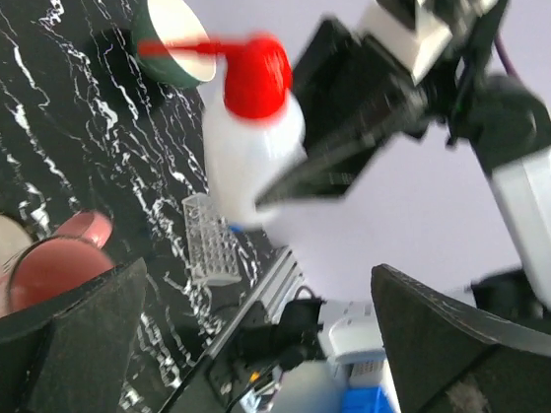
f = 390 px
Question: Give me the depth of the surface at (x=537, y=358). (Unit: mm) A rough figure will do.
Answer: 62 millimeters.

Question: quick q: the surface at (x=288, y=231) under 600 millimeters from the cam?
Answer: No.

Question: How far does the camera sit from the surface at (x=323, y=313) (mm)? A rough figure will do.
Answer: 529 millimeters.

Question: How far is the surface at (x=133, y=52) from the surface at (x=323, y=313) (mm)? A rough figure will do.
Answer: 489 millimeters.

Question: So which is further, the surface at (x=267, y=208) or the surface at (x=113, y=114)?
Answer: The surface at (x=113, y=114).

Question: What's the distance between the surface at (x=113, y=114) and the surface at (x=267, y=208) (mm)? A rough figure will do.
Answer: 356 millimeters.

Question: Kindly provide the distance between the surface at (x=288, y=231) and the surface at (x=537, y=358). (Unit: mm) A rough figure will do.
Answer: 804 millimeters.

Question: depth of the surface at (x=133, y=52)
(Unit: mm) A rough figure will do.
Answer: 598 millimeters.

